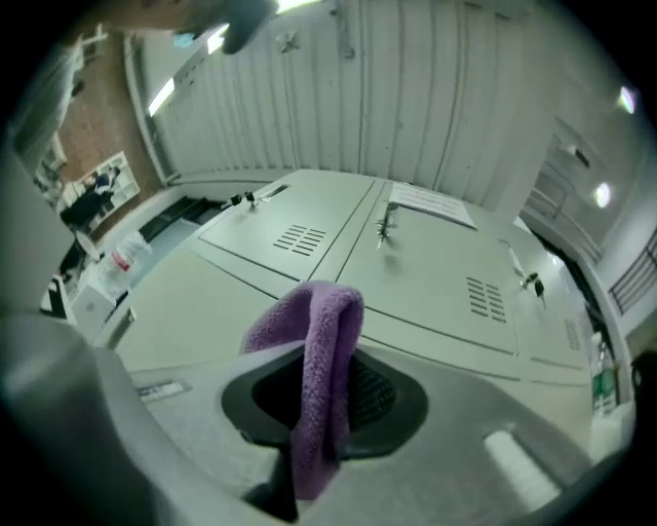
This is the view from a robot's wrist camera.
lens-to-pixel (300, 316) distance = 109 mm.
nearer the camera, pixel (390, 290) or pixel (274, 229) = Pixel (390, 290).
closer: pixel (400, 346) or pixel (352, 134) = Pixel (400, 346).
depth reading for pixel (213, 145) = 1797 mm.
camera-to-pixel (406, 152) distance = 1112 mm.
